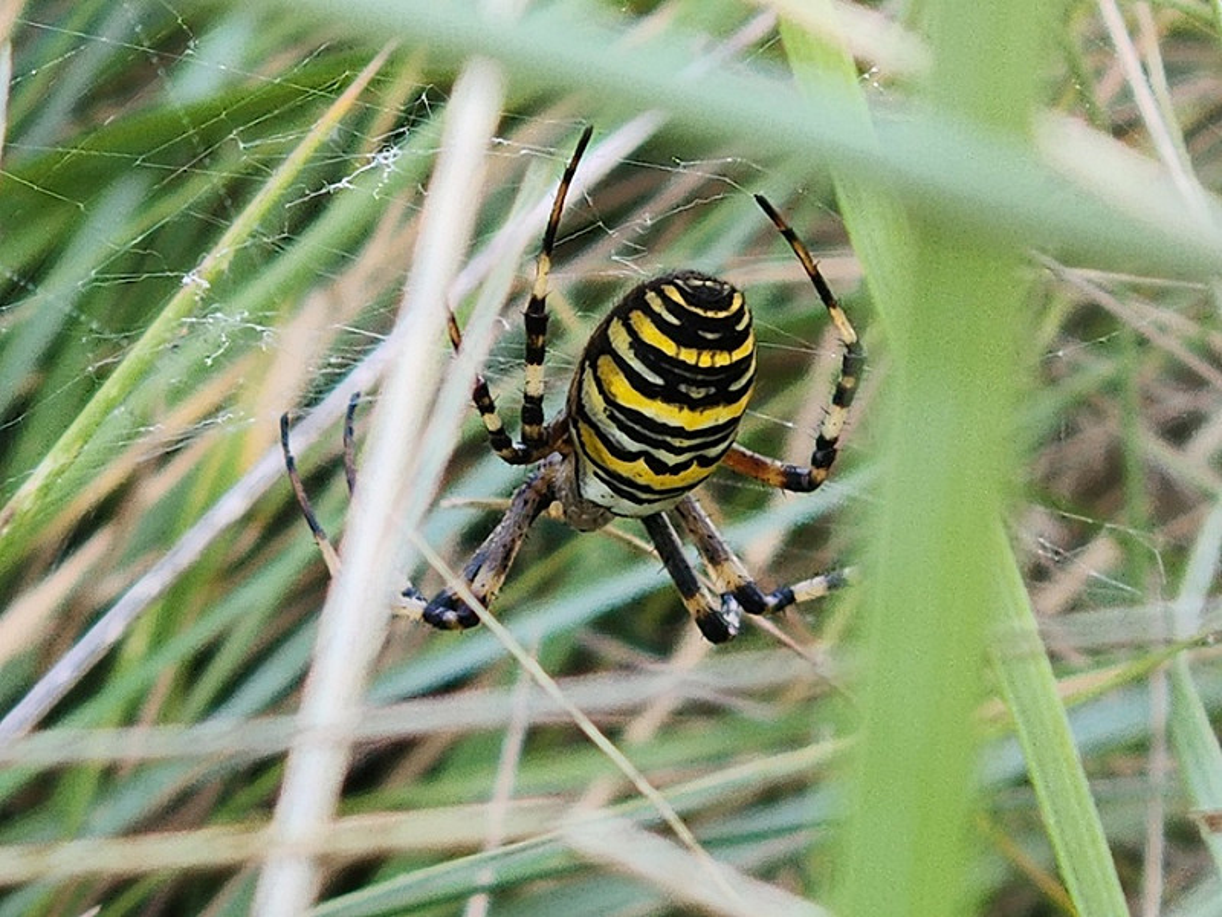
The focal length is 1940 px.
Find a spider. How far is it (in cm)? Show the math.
Location: (639, 434)
Opposite edges: (327, 554), (850, 329)
Size in pixels = sqrt((850 - 327)**2 + (554 - 329)**2) = 569 px
Actual size ~ 3.2 cm
Depth = focal length * actual size / size in pixels = 1940 * 3.2 / 569 = 10.9 cm
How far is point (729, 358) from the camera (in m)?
0.100
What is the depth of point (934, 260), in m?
0.050
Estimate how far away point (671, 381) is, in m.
0.101
